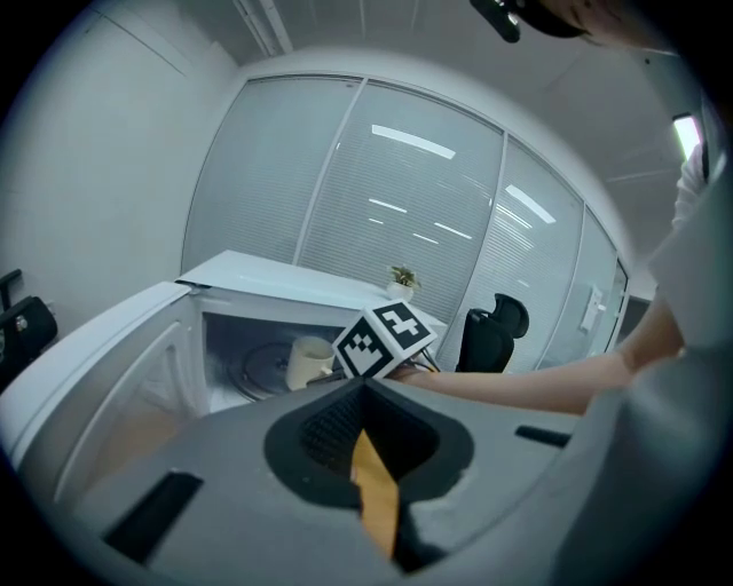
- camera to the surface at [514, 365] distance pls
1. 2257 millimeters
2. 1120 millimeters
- 2
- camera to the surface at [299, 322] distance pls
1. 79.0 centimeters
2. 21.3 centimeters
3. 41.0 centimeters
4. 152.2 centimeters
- 2
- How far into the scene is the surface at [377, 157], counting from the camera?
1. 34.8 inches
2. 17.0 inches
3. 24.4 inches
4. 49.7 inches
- 1
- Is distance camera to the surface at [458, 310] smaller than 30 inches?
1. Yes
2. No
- 2
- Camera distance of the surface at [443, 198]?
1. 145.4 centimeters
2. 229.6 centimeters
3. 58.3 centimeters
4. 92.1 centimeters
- 4
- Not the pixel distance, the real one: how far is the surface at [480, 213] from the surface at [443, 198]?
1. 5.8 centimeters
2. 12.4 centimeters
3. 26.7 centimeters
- 3
